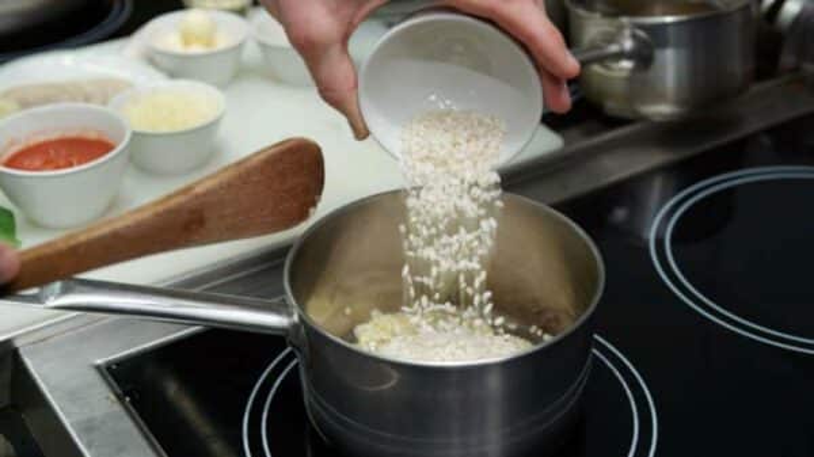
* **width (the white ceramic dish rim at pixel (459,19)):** 4 inches
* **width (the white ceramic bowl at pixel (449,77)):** 3 inches
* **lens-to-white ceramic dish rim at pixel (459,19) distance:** 32 inches
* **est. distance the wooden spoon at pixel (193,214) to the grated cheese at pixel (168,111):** 11 inches
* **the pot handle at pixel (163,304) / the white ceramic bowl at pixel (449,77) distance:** 9 inches
